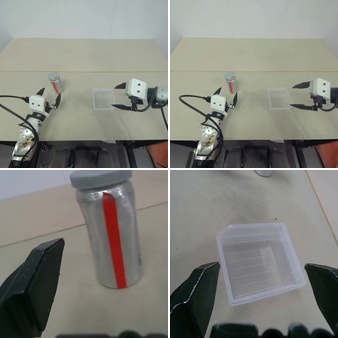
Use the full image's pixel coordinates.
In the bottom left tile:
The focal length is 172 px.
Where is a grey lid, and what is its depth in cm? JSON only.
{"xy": [100, 174], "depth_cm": 13.2}
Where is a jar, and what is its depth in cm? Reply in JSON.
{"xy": [113, 230], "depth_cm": 15.0}
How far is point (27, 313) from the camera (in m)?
0.062
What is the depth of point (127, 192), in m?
0.145
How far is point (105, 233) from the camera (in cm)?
15.2
